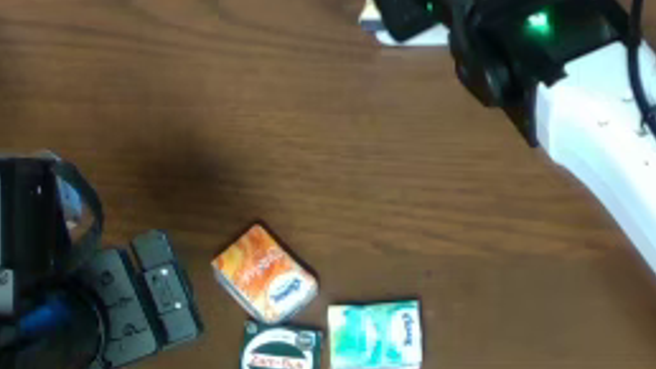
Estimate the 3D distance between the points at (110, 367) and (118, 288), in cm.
4.5
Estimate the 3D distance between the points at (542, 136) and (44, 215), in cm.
26.4
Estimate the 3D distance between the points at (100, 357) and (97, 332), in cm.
2.0
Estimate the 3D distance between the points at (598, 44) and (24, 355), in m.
0.33
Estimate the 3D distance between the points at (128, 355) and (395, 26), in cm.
29.2
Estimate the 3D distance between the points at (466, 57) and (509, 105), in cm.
3.7
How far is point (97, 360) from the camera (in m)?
0.65
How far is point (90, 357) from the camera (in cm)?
63.2
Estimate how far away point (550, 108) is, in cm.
60.1
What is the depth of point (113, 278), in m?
0.65
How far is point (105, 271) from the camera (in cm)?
64.6
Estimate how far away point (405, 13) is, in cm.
77.4
